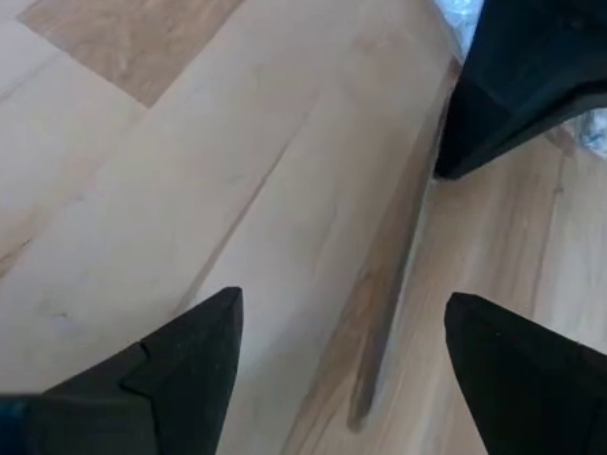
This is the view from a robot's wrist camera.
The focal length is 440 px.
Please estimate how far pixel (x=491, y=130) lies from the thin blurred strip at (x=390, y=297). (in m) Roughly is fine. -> The direct distance between pixel (x=491, y=130) and the thin blurred strip at (x=390, y=297) works out to 0.07 m.
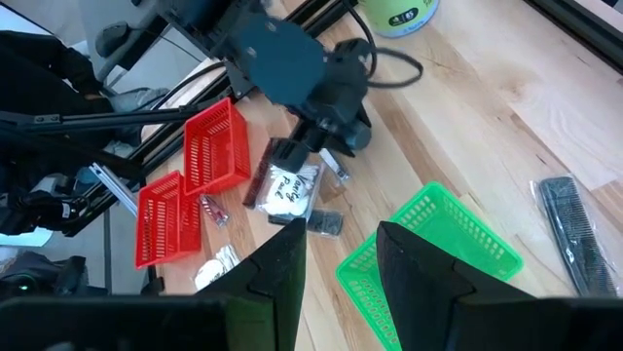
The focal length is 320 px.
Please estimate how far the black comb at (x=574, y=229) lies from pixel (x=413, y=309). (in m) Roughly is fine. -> The direct distance between the black comb at (x=574, y=229) and pixel (x=413, y=309) works out to 0.33 m.
